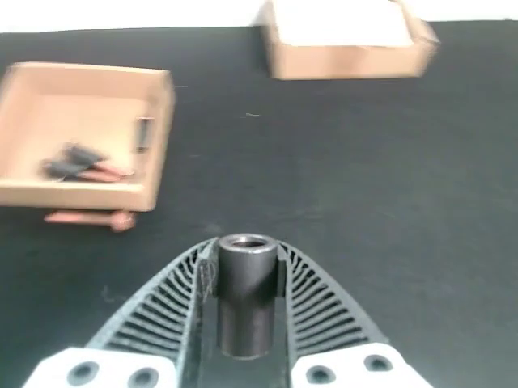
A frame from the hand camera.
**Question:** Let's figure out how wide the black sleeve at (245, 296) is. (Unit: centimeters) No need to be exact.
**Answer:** 2 centimeters.

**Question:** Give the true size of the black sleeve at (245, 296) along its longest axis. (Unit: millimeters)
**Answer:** 42 millimeters.

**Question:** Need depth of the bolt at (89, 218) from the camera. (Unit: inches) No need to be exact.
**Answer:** 13 inches.

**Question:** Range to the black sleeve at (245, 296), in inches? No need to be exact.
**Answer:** 5 inches.

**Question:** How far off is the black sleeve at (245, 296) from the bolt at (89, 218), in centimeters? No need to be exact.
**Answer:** 27 centimeters.

